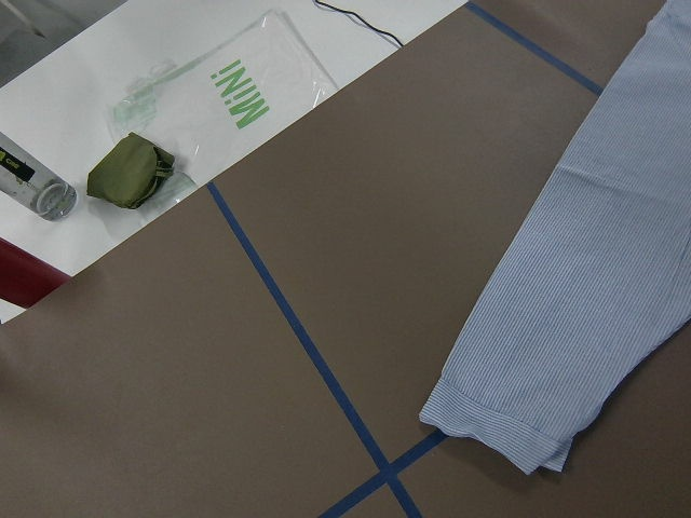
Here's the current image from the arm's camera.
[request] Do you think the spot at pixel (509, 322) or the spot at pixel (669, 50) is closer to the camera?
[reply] the spot at pixel (509, 322)
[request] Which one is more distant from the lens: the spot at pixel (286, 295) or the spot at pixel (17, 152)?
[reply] the spot at pixel (17, 152)
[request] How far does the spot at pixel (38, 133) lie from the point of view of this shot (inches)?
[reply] approx. 36.9 inches
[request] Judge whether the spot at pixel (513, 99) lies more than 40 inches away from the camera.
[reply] no
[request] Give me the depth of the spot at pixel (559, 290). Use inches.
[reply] approx. 17.7 inches
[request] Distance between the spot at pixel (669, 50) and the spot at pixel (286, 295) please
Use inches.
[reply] approx. 18.8 inches
